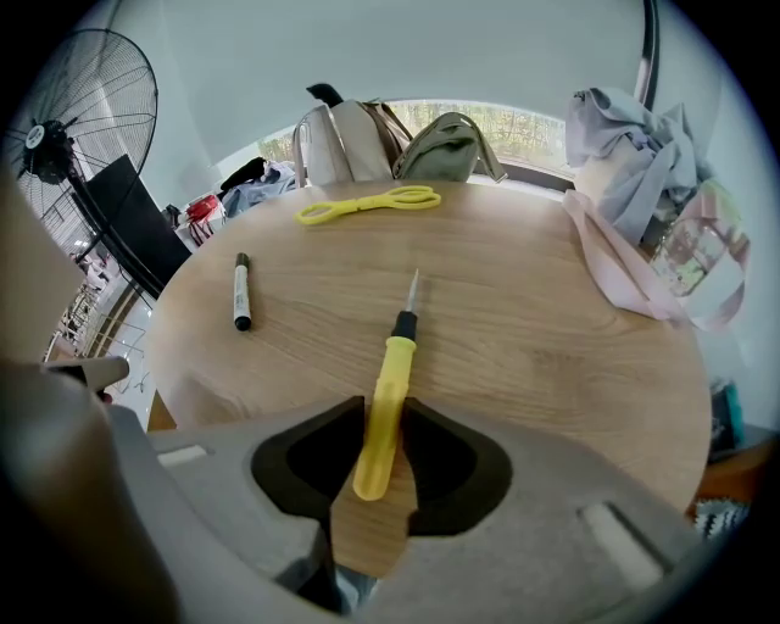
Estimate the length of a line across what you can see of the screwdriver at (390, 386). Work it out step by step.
True span ≈ 1.9 cm
Opposite edges: (376, 383), (407, 390)
Span in pixels = √((407 − 376)² + (390 − 383)²) = 32 px
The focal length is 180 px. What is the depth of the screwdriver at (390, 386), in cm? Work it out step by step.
Depth = focal length × true span / span in pixels = 180 × 1.9 / 32 = 10.7 cm
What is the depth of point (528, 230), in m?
0.192
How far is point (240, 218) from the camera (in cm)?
37.5
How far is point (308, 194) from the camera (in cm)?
36.8
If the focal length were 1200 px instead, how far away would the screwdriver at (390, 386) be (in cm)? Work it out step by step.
Depth = focal length × true span / span in pixels = 1200 × 1.9 / 32 = 71.2 cm
